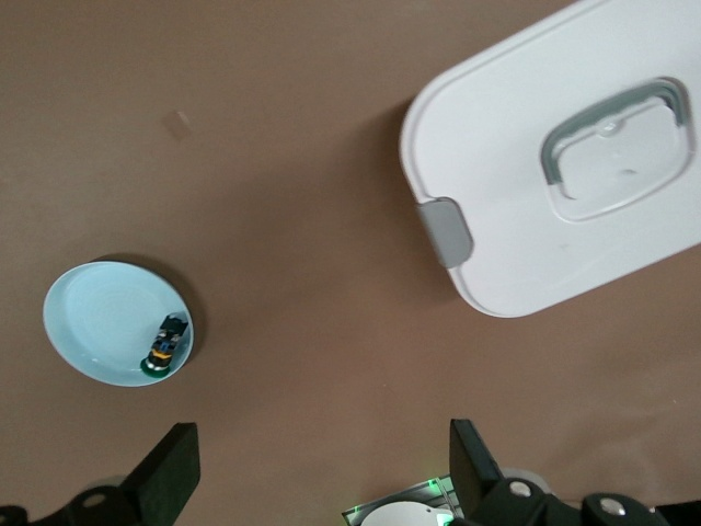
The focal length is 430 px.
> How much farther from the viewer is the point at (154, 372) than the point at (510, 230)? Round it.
Close to 19 cm.
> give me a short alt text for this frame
Overhead view of a brown surface with a round dish and a white plastic lid, with black gripper parts at the bottom edge.
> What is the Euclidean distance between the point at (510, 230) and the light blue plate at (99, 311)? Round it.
Approximately 51 cm.
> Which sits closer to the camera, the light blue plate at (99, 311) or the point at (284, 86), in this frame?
The point at (284, 86), by the look of it.
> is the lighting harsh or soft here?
Soft, with diffuse shadows
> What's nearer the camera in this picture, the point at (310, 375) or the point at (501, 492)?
The point at (501, 492) is in front.
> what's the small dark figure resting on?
It's on the light blue plate.
